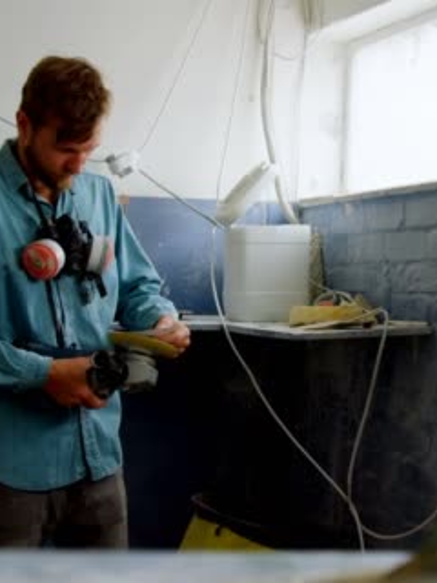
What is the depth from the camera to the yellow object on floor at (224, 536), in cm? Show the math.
Edges: (178, 548), (271, 549)
Physical size across the line of sight ≈ 29.5 cm
Apparent size = √((271 − 178)² + (549 − 548)²) = 93 px
Focal length ≈ 890 px
Distance = focal length × physical size / apparent size = 890 × 29.5 / 93 = 282.3 cm
